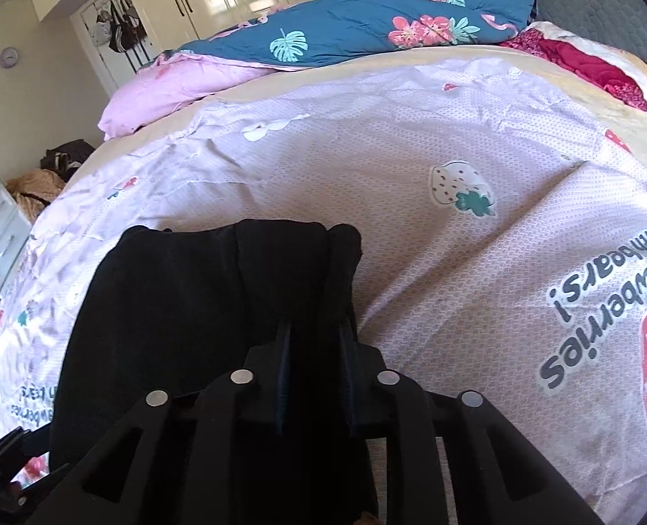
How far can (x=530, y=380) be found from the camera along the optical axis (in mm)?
105

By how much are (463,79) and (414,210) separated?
0.330 metres

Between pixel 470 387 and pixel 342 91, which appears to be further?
pixel 342 91

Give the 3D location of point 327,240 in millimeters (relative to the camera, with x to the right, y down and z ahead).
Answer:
(2, -11, 139)

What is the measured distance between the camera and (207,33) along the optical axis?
1.566 meters

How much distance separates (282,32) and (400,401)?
0.857m

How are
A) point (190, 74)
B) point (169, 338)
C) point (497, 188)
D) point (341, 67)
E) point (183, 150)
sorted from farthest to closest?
point (190, 74) → point (341, 67) → point (183, 150) → point (497, 188) → point (169, 338)

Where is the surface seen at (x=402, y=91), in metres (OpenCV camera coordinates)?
(0.111, -0.234, 0.320)

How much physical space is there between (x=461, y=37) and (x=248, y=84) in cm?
66.9

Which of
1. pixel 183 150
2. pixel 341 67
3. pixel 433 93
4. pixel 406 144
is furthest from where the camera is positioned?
pixel 341 67

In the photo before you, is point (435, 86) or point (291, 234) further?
point (435, 86)

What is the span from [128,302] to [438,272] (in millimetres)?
186

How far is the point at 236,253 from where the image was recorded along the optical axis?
0.134 meters

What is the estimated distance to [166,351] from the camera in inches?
4.28

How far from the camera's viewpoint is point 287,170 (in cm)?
26.9

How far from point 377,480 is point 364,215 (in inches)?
6.78

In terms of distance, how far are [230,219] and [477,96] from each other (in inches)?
13.70

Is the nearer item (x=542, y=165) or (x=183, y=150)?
(x=542, y=165)

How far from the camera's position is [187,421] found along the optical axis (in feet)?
0.203

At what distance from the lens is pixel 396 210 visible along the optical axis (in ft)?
0.651

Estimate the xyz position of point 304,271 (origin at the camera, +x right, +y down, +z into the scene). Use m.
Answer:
(-0.008, 0.004, 0.126)

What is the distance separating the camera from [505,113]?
24.8 cm

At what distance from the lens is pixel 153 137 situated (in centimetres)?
62.0
